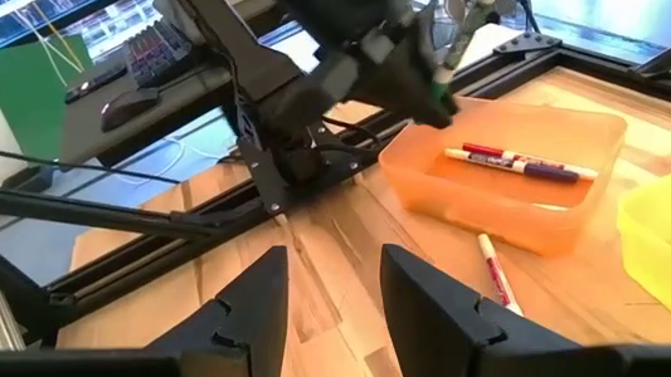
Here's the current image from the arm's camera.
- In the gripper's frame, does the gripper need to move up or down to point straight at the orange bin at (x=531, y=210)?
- down
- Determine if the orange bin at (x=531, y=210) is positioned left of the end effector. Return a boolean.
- false
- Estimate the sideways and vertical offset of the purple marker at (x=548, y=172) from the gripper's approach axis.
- right 23.2 centimetres, down 6.7 centimetres
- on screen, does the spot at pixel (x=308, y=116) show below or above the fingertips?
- above
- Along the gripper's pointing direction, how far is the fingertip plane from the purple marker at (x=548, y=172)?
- around 28.4 centimetres
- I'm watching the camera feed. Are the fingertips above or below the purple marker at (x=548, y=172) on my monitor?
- below
